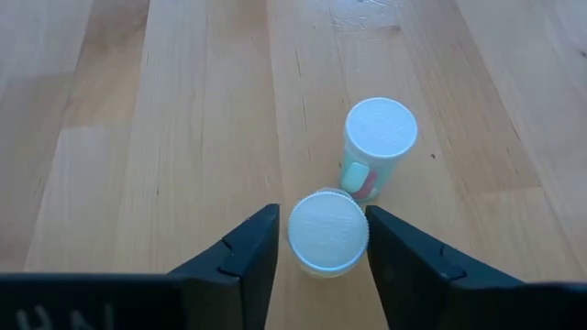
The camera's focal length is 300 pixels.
- Looking at this photo, what's the depth of the round cap @ (326, 227), in cm? No need to be exact. Reply in plain English.
- About 10 cm from the camera.
- width check, the round cap @ (326, 227) vs 1 cm: is it wider
(yes/no)
- Yes
